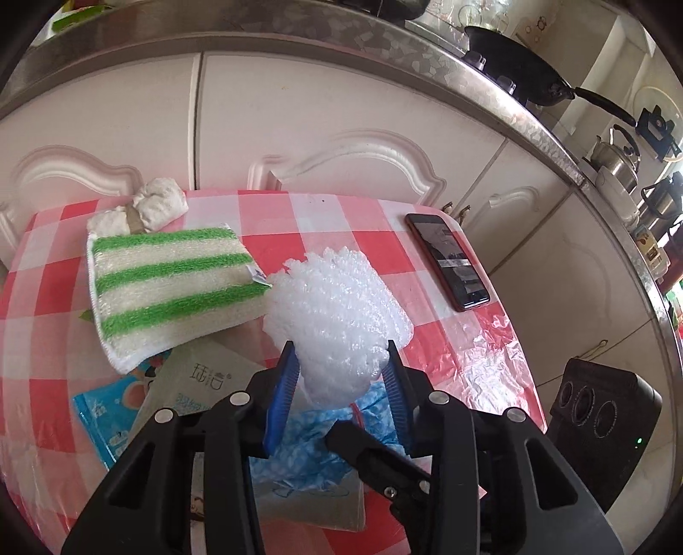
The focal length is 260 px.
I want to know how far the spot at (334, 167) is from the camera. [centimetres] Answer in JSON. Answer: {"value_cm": 29.0}
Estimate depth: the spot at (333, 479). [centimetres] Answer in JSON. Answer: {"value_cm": 11.5}
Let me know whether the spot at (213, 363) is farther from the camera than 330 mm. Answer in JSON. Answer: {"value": false}
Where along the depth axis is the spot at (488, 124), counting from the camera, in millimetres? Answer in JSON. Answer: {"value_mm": 274}
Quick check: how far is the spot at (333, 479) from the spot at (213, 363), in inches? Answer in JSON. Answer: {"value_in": 3.8}
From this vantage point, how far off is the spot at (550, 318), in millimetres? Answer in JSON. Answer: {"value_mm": 604}
